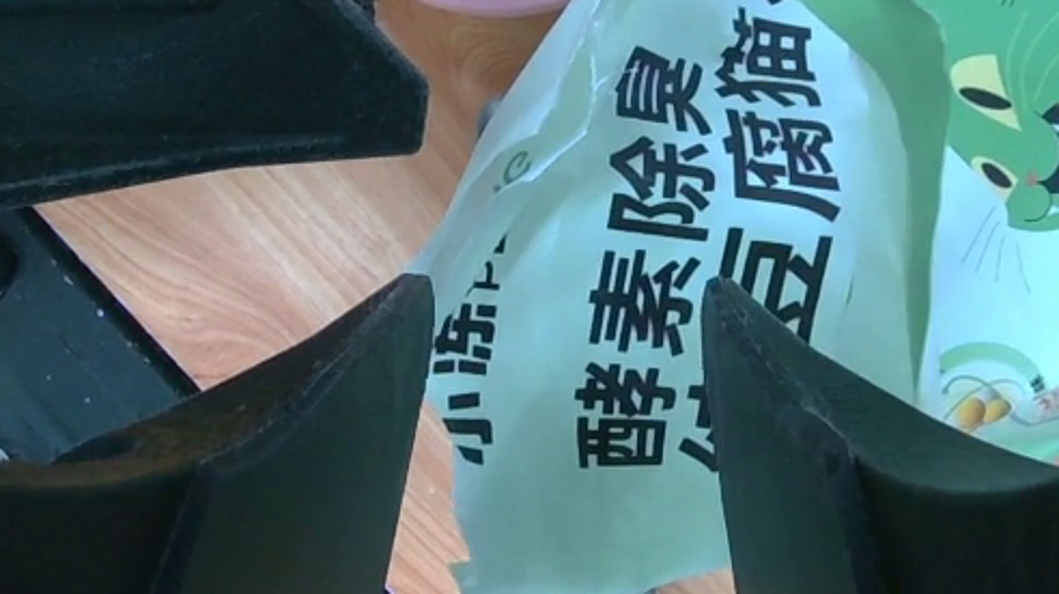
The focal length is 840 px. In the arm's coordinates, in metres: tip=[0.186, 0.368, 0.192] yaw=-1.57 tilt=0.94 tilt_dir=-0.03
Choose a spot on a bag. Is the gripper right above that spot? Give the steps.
Bag: at (877, 78)
Going straight down, the gripper lands at: (565, 295)
Error right in the picture ≈ 0.074 m
Error up in the picture ≈ 0.051 m
Picture right, in the arm's axes = (cos(yaw), sin(yaw)) = (cos(-1.57), sin(-1.57)) = (0.001, -1.000)
Picture up, in the arm's axes = (-sin(yaw), cos(yaw)) = (1.000, 0.001)
Move = error right · picture right + error up · picture up = 0.074 · (0.001, -1.000) + 0.051 · (1.000, 0.001) = (0.051, -0.074) m
New position = tip + move = (0.186, 0.368) + (0.051, -0.074) = (0.237, 0.294) m
Distance to move = √(0.051² + (-0.074)²) = 0.090 m
Lined up (within 0.02 m)? 0.090 ≥ 0.02, so no
